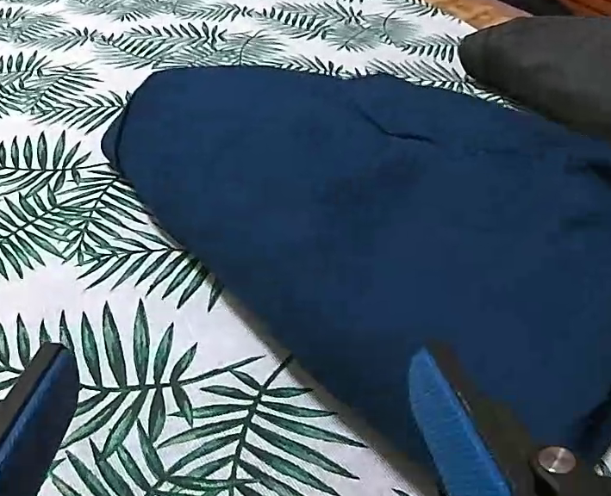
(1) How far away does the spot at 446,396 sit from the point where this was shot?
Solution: 10 cm
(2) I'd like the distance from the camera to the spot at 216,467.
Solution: 18 cm
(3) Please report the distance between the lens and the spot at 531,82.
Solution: 45 cm
